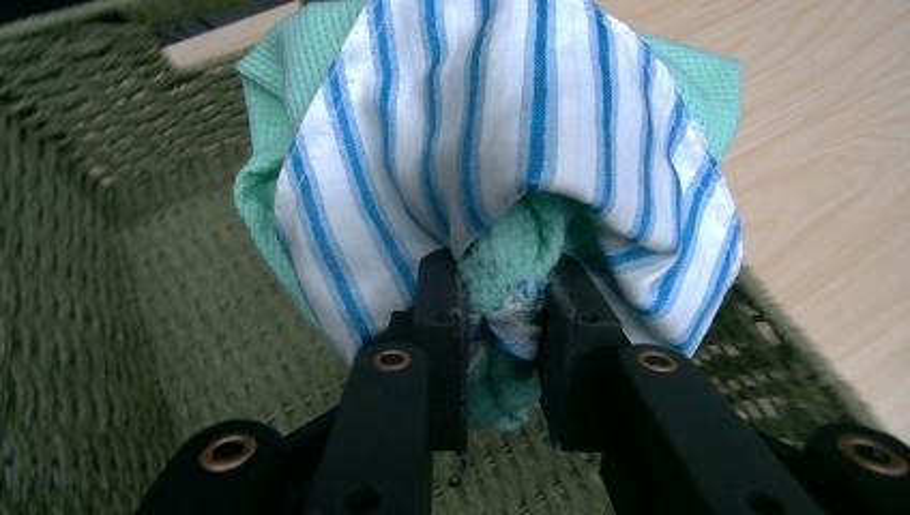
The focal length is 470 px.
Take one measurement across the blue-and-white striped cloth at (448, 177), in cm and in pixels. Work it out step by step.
Physical size ≈ 8.7 cm
Endpoints: (279, 181), (719, 173)
Size in pixels = √((719 − 279)² + (181 − 173)²) = 440 px
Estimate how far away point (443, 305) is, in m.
0.079
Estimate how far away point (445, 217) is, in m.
0.093
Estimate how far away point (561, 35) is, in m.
0.079
